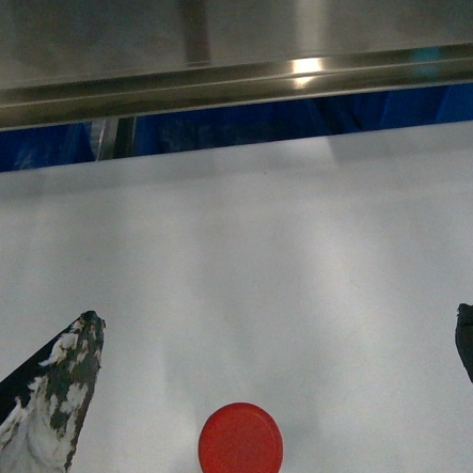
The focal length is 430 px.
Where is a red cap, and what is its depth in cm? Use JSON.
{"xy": [241, 440], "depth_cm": 19.0}
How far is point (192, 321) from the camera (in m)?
0.303
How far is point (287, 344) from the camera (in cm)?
29.3
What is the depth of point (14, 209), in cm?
36.0
